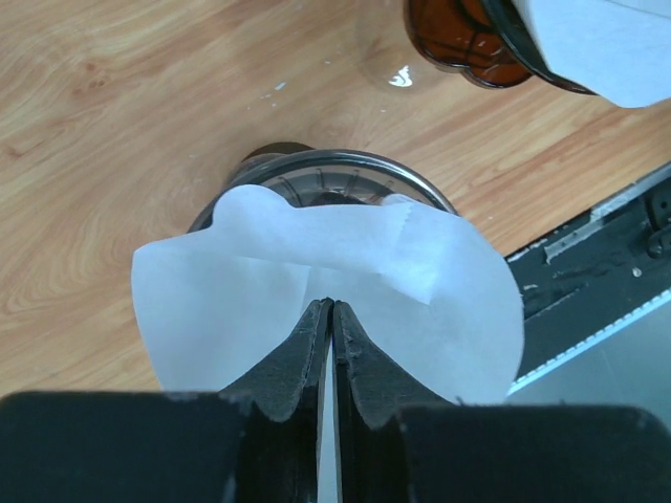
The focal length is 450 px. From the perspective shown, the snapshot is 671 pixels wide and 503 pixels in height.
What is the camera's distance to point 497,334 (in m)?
0.141

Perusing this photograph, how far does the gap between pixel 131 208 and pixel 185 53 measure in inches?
4.49

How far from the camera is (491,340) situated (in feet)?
0.466

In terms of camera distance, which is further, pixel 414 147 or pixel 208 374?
pixel 414 147

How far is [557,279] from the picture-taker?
410 mm

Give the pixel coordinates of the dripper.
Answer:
[342, 173]

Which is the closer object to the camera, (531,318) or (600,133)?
(600,133)

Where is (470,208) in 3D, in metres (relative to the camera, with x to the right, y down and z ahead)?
(0.112, -0.036, 0.378)

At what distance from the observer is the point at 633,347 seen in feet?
1.472

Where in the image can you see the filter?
[226, 304]

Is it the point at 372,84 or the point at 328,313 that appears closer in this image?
the point at 328,313

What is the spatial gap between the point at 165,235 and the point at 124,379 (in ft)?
0.412

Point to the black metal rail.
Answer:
[614,262]

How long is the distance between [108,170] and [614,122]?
40.4 cm

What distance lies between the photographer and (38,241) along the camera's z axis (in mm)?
321

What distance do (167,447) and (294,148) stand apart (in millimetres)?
314

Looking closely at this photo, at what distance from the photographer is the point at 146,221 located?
33.2 centimetres

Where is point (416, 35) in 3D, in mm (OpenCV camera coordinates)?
(36, -96, 202)

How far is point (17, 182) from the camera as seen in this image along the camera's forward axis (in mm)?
308

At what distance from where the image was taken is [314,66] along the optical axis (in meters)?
0.324
